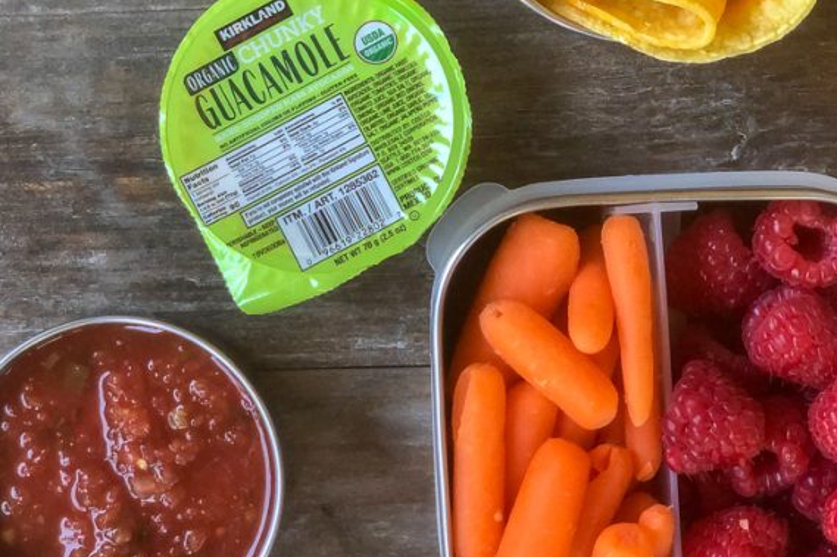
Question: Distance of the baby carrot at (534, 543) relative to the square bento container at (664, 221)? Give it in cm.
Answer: 8.4

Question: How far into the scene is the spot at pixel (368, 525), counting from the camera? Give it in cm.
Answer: 41.4

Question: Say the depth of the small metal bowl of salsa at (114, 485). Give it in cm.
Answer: 38.2

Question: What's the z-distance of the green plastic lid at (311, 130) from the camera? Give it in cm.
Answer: 37.8

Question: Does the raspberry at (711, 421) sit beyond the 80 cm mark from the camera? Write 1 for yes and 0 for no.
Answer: 0

